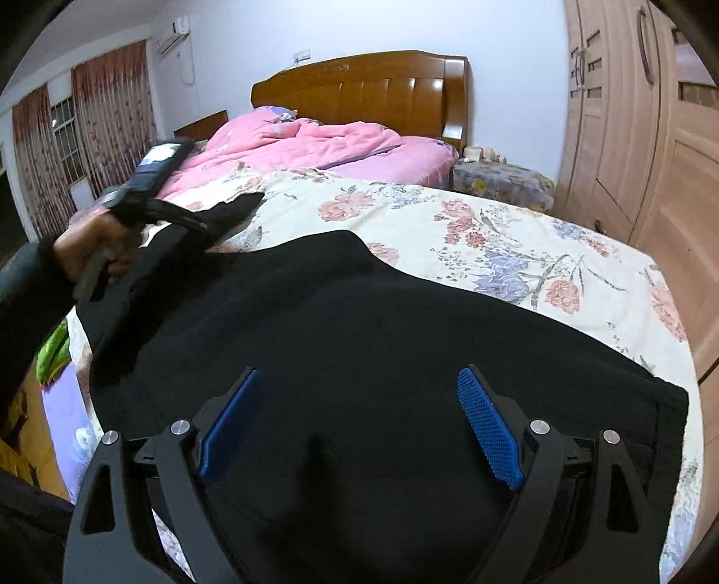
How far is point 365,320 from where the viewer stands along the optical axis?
0.211 m

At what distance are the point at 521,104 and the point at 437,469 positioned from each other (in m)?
1.799

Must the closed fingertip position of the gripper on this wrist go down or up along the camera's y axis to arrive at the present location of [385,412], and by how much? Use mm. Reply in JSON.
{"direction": "down", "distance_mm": 31}

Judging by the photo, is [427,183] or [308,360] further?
[427,183]

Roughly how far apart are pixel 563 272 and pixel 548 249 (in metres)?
0.051

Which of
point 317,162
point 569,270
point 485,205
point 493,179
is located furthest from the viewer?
point 493,179

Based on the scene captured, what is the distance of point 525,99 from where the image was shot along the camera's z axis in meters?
1.072

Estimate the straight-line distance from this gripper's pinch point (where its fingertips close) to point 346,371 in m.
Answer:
0.053

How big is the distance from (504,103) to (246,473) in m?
1.855

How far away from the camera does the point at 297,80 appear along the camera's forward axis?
1597 millimetres

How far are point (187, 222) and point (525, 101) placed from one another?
1753 mm

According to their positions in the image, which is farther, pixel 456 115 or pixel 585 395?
pixel 456 115

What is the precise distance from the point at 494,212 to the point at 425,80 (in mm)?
1428

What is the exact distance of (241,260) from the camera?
300 mm

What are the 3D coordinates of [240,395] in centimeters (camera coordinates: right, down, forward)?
(-4.4, 3.5, 8.8)

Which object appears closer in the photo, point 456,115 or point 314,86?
point 456,115

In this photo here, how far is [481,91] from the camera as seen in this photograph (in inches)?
46.81

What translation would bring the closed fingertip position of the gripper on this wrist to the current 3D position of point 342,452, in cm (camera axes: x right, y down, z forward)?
(-1.3, 4.9, 0.8)

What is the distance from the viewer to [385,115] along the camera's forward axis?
1.438m

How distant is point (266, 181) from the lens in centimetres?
59.0

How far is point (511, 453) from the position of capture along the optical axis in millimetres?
61

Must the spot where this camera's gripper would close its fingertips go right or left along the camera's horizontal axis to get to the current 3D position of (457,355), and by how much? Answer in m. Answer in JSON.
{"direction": "right", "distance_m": 0.064}

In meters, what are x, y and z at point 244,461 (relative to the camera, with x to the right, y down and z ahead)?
(-0.071, 0.098, 0.135)

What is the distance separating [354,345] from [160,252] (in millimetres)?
273

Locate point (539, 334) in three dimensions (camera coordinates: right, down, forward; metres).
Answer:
(0.137, 0.027, 0.182)

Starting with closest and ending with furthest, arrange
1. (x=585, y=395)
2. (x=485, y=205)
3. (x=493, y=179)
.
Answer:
1. (x=585, y=395)
2. (x=485, y=205)
3. (x=493, y=179)

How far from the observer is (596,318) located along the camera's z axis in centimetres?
21.8
